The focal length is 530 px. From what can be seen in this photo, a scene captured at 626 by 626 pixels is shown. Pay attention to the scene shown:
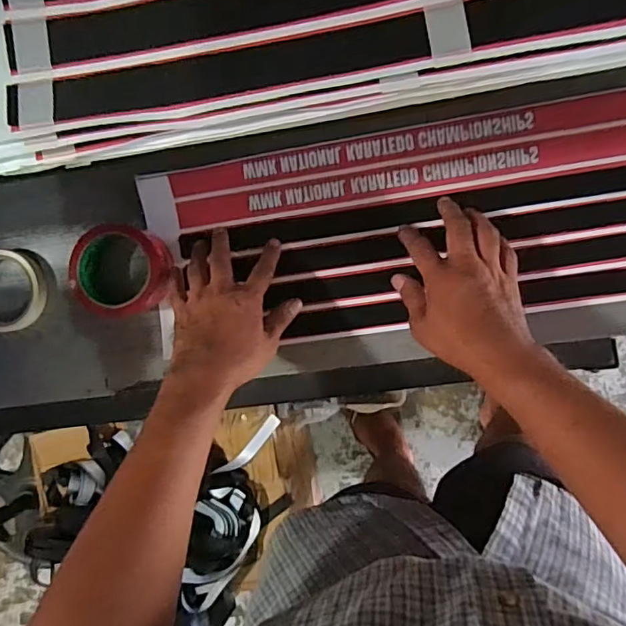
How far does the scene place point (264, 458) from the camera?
0.986 metres

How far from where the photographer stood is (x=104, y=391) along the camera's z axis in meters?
0.609

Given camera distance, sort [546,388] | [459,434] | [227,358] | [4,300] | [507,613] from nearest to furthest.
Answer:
[507,613] → [546,388] → [227,358] → [4,300] → [459,434]

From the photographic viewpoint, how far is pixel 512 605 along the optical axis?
0.323 metres

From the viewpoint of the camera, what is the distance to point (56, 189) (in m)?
0.585

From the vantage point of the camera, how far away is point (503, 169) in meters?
0.564

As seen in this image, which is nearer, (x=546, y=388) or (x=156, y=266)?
(x=546, y=388)

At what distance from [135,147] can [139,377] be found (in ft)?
1.264

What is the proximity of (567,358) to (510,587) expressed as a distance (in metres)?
0.320

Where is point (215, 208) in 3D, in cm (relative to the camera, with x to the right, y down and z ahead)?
(-10.9, -11.7, 58.7)

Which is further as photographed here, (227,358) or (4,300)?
(4,300)

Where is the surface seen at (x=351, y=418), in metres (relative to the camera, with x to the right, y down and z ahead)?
(0.095, 0.264, 1.352)

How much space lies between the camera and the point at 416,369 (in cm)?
59.6

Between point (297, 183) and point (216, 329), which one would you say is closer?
point (216, 329)

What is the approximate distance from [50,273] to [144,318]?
0.419ft

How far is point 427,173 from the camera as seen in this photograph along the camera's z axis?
0.569 meters

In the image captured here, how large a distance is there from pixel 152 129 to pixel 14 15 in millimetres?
99

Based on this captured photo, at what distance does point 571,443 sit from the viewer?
0.388 meters

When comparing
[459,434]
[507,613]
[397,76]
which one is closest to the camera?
[397,76]

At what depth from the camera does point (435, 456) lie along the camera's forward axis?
1.388m

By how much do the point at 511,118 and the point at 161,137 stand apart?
1.364 feet

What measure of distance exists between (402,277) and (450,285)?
0.223ft

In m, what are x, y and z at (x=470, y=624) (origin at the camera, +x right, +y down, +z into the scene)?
(0.088, 0.174, 0.311)
